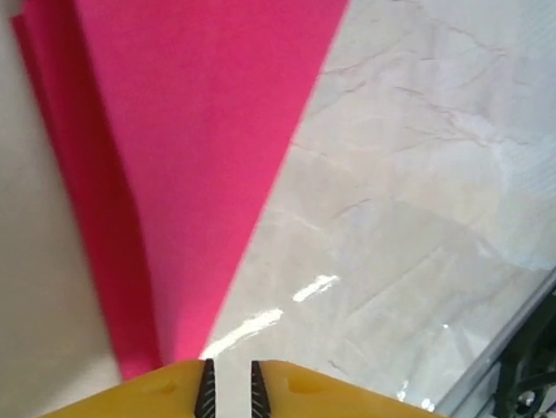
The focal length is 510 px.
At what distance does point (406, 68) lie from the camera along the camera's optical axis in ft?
0.509

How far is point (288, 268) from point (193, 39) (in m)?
0.067

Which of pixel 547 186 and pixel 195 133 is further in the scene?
pixel 547 186

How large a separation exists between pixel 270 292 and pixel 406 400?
125 mm

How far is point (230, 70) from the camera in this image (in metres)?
0.103

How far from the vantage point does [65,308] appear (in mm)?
89

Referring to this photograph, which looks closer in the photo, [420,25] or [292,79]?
[292,79]

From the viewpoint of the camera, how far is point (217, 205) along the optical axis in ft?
0.363

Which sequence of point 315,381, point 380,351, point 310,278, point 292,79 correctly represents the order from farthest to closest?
point 380,351, point 310,278, point 292,79, point 315,381

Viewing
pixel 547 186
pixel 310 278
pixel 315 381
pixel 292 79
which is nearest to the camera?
pixel 315 381

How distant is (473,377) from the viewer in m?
0.294

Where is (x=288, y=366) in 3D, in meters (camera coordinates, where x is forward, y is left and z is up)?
(0.086, -0.002, -0.026)

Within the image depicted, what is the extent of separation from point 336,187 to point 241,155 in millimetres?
40

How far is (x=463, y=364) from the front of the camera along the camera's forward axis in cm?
27.3

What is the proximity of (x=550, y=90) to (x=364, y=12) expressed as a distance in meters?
0.172

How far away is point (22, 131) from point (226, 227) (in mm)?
51

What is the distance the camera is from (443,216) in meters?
0.204

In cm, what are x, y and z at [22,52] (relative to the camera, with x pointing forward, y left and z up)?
(7.2, 3.8, 2.3)

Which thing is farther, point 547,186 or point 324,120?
point 547,186

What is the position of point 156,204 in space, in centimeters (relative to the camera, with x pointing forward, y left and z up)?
(9.8, 2.4, 0.1)

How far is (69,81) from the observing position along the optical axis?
7.8 cm

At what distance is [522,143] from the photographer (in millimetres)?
251
